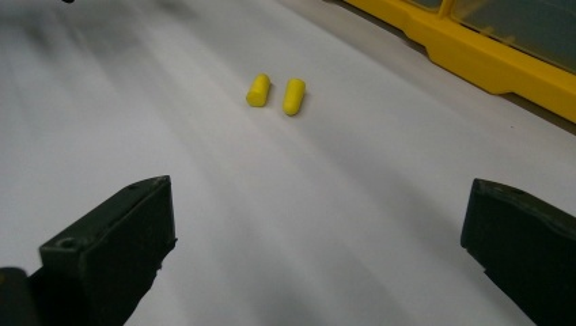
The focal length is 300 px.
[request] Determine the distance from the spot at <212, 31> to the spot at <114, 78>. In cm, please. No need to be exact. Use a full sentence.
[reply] Going straight from the spot at <212, 31> to the spot at <114, 78> covers 9 cm.
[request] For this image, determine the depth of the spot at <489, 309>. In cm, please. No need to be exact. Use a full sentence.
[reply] In camera coordinates, the spot at <489, 309> has a depth of 12 cm.
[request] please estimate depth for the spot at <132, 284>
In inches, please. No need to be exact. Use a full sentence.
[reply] The distance from the camera to the spot at <132, 284> is 3 in.
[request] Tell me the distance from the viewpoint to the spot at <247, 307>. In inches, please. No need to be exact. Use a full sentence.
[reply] From where the picture was taken, the spot at <247, 307> is about 5 in away.
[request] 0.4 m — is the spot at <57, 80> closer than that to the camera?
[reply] yes
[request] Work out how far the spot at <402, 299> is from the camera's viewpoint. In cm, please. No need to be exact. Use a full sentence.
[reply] The camera is separated from the spot at <402, 299> by 12 cm.
